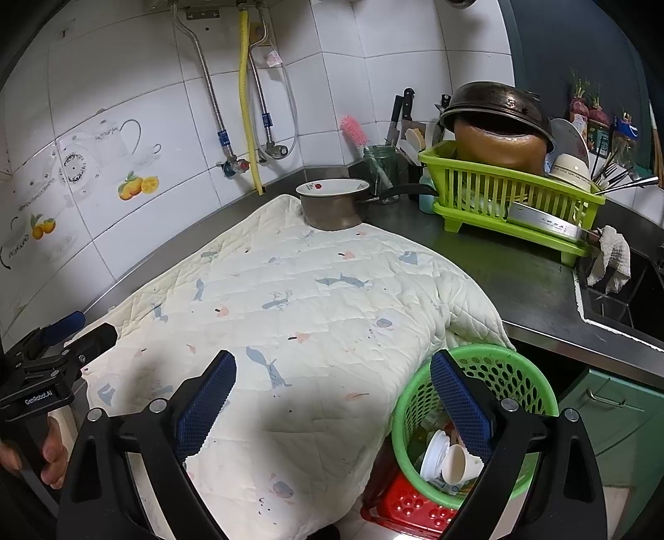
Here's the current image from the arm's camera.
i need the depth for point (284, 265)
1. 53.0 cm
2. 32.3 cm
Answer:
1.
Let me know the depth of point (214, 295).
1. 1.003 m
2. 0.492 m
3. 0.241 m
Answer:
2.
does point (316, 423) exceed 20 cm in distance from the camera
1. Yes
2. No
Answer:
1.
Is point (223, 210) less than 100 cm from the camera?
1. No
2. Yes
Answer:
2.
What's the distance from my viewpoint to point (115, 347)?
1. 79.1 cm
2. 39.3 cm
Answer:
2.
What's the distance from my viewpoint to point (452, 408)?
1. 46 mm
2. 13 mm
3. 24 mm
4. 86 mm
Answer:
4.
